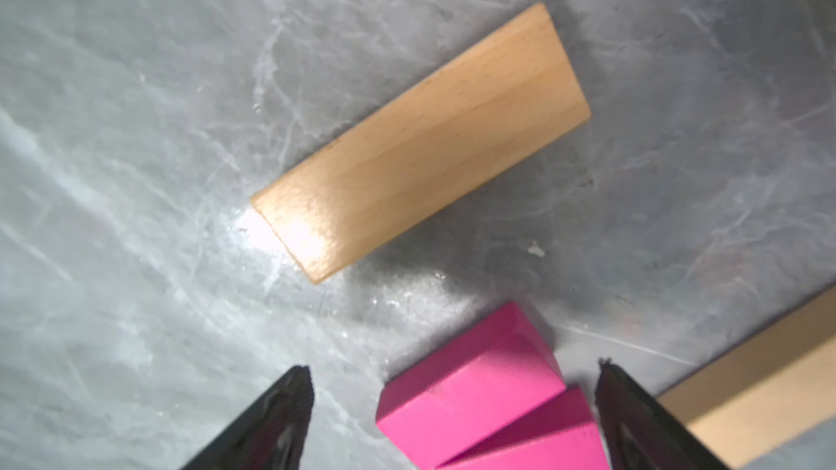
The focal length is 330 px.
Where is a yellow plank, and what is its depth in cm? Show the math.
Position in the image: (503, 100)
Opposite edges: (286, 247), (567, 58)
Size in pixels = sqrt((567 - 286)^2 + (247 - 58)^2) = 339 px
Physical size: about 8.8 cm
Depth = focal length * physical size / size in pixels = 330 * 8.8 / 339 = 8.6 cm
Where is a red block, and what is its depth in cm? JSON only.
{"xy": [486, 378], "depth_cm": 10.7}
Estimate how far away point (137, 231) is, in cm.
10.6
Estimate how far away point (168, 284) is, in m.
0.111
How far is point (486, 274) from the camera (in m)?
0.111
